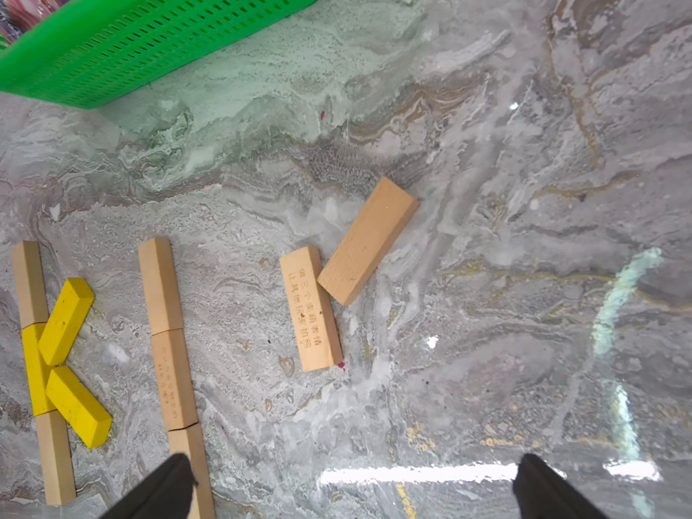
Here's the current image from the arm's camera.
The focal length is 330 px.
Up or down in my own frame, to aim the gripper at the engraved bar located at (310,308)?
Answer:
Down
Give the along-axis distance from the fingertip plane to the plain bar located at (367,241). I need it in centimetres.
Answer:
12.9 centimetres
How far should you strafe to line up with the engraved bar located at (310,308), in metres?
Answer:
Left by 0.027 metres
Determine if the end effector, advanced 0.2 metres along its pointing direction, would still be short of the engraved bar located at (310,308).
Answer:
No
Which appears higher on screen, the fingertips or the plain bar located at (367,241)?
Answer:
The plain bar located at (367,241)
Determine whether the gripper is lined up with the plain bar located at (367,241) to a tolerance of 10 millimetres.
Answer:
No
